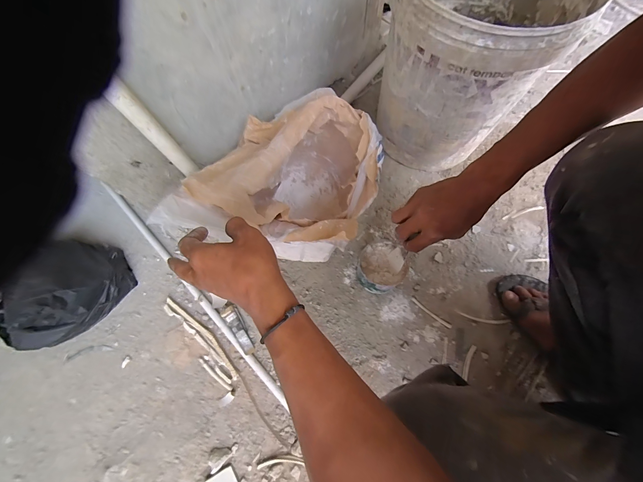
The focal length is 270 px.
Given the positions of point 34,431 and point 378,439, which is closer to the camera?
point 378,439

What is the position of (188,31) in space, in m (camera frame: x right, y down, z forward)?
(-0.215, -0.338, 0.443)

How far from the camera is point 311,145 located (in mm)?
634

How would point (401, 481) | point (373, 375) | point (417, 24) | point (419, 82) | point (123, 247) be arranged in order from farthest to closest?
point (123, 247)
point (373, 375)
point (419, 82)
point (417, 24)
point (401, 481)

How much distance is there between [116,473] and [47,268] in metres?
0.44

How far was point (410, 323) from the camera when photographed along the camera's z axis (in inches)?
23.52

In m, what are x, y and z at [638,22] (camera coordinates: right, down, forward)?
(0.334, -0.230, 0.289)

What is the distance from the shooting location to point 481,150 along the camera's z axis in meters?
0.74

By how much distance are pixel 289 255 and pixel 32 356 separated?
2.128ft

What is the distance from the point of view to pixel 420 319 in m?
0.60

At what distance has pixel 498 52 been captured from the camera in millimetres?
384

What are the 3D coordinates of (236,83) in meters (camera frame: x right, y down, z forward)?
(-0.175, -0.325, 0.569)

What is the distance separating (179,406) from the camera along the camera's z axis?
0.60m

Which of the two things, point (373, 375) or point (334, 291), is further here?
point (334, 291)

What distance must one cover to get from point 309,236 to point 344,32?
0.57 metres

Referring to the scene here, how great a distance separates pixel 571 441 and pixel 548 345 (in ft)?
1.14

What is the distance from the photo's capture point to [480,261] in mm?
629

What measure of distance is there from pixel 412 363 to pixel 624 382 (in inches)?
12.07

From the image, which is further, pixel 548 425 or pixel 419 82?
pixel 419 82

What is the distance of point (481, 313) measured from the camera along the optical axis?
1.928 ft

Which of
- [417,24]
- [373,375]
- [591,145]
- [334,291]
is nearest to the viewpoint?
[591,145]

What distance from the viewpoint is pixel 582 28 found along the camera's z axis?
14.84 inches

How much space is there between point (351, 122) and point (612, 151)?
375 millimetres
